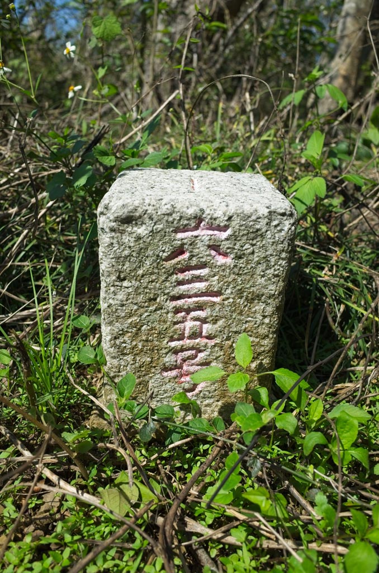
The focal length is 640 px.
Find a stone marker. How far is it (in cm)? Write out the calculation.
Position in the image: (191, 279)
Endpoints: (167, 403), (210, 172)
Span in pixels = √((210 - 167)² + (403 - 172)²) = 235 px
Actual span ≈ 18.3 cm
Depth = focal length × actual span / span in pixels = 640 × 18.3 / 235 = 49.8 cm
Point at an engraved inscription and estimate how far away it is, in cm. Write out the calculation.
Position in the image: (193, 306)
Endpoints: (188, 394), (203, 221)
Span in pixels = √((203 - 188)² + (394 - 221)²) = 174 px
Actual span ≈ 13.7 cm
Depth = focal length × actual span / span in pixels = 640 × 13.7 / 174 = 50.4 cm
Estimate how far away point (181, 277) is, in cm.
49.3
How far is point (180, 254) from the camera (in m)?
0.486
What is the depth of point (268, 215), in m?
0.482
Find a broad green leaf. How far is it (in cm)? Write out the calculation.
Position in the image: (350, 412)
Endpoints: (332, 409), (370, 416)
Span in pixels = √((370 - 332)² + (416 - 409)²) = 39 px
Actual span ≈ 2.9 cm
Depth = focal length × actual span / span in pixels = 640 × 2.9 / 39 = 47.6 cm
